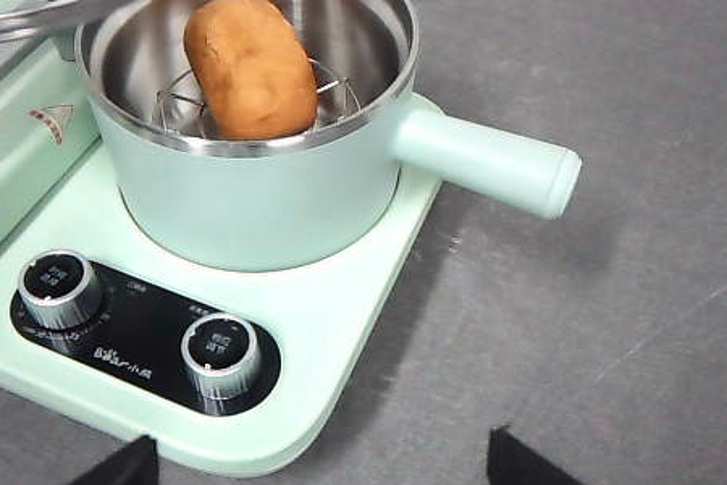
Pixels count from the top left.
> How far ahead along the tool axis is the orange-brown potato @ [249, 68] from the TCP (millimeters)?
The orange-brown potato @ [249, 68]: 237 millimeters.
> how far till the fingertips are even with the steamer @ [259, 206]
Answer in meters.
0.207 meters along the approach axis.
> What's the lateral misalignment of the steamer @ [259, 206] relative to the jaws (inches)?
Just about 1.1 inches to the left.
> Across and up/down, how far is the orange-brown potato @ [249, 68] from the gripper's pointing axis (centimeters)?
Move the gripper 3.2 centimeters to the left and 4.3 centimeters up.
